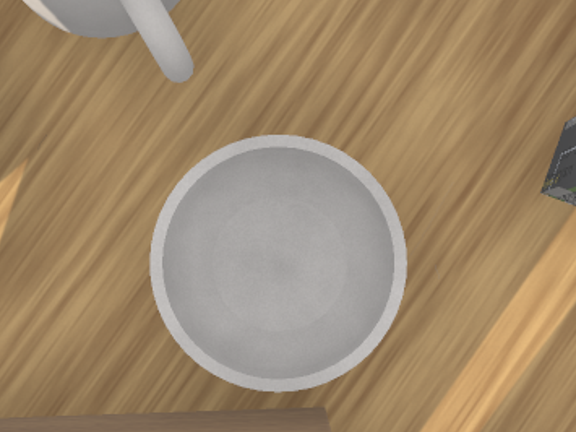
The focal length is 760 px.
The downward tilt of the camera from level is 85°.
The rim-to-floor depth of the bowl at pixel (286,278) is 2.3 cm.
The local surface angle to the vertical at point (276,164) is 31°.
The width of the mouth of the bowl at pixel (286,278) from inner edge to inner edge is 7.5 cm.
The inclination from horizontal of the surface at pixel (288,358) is 54°.
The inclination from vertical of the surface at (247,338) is 47°.
